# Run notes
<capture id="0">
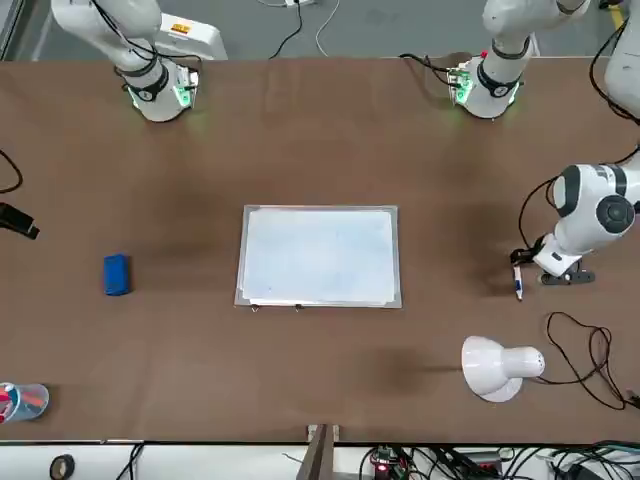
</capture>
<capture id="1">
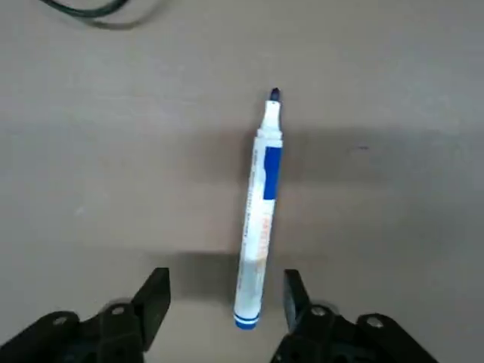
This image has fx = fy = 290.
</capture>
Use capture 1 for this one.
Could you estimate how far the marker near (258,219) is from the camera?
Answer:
160 millimetres
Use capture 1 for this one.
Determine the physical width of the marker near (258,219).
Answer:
16 millimetres
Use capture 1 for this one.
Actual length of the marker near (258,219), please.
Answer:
138 millimetres
